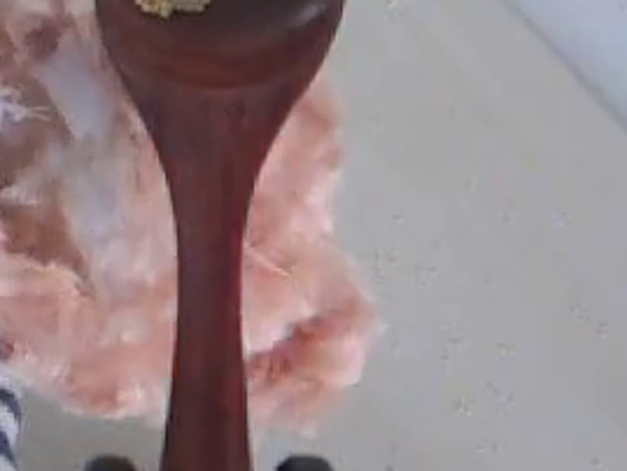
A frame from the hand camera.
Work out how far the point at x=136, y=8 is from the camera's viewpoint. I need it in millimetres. 142
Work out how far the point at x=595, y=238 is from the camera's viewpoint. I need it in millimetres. 505
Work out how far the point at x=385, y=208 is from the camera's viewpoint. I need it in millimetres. 491
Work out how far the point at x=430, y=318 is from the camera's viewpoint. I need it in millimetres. 465
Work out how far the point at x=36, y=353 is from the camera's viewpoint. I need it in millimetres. 244
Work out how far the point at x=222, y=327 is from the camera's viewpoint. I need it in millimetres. 112
